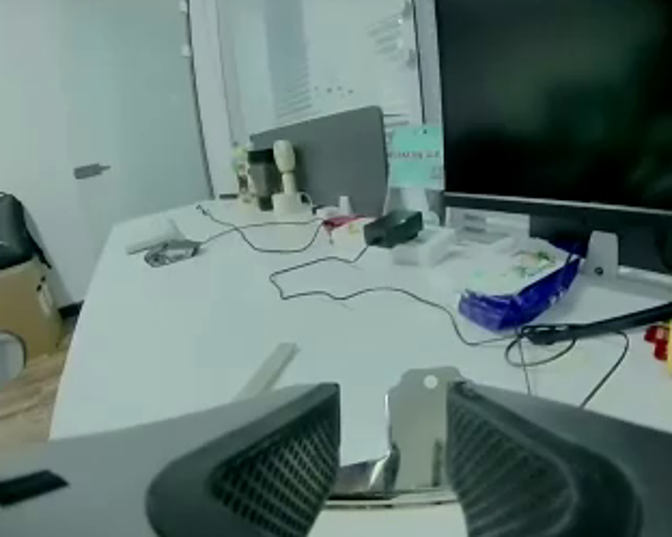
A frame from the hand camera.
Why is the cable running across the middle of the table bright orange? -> The cable running across the middle of the table is actually black, not orange.
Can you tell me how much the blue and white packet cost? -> I can't tell its price from here.
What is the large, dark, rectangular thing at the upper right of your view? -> It's a monitor with a dark screen.
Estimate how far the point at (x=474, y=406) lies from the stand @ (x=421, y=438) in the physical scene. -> 88 mm
